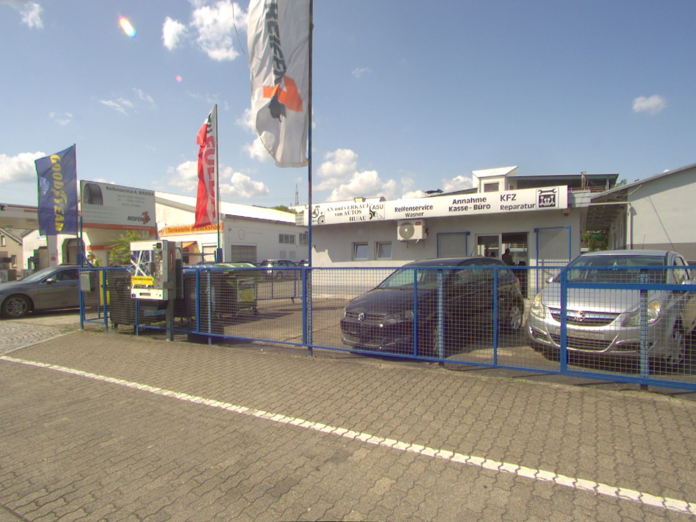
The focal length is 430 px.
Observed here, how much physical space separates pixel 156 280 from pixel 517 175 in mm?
77293

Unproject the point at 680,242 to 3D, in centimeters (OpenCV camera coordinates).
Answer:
(2055, -111, 2761)

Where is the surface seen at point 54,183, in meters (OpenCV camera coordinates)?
(-11.48, -2.93, 16.17)

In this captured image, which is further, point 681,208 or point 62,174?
point 681,208

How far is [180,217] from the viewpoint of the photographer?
1252 inches

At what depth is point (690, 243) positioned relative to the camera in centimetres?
2741

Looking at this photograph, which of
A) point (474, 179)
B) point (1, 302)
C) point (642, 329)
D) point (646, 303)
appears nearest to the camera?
point (646, 303)

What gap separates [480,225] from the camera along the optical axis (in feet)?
46.8

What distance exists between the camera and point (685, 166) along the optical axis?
27.2 meters

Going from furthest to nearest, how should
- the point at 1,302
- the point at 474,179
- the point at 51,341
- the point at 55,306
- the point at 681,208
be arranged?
the point at 474,179
the point at 681,208
the point at 55,306
the point at 1,302
the point at 51,341

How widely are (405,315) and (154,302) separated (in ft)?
15.0

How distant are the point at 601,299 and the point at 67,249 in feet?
153

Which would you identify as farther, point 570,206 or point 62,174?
point 62,174

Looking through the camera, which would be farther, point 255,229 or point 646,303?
point 255,229

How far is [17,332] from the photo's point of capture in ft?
28.7

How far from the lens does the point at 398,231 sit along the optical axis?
49.4 ft

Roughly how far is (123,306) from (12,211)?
75.1ft

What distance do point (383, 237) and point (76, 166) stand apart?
12.5 meters

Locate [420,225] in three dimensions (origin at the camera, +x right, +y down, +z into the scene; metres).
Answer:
(2.43, -1.16, 14.64)

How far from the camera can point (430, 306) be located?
5.36 m

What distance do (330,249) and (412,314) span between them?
1093 cm

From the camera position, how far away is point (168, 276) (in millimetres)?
7411

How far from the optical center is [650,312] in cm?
435
